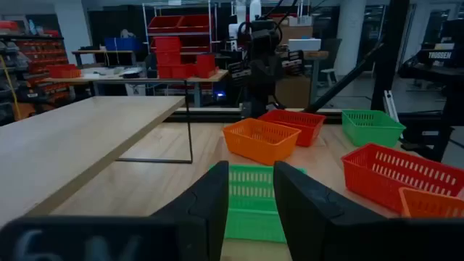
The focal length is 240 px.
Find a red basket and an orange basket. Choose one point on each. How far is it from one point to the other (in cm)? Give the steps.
Red basket: pixel (373, 162), depth ≈ 47.3 cm
Orange basket: pixel (259, 146), depth ≈ 50.3 cm
Difference in the image plane ≈ 22.9 cm
Depth difference = 50.3 − 47.3 = 3.0 cm
Straight-line distance = √(difference in the image plane² + depth difference²) = √(22.9² + 3.0²) = 23.1 cm
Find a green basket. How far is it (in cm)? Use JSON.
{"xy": [370, 127], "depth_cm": 57.8}
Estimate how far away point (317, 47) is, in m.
2.41
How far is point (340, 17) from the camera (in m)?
4.37
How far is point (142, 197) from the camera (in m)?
0.42
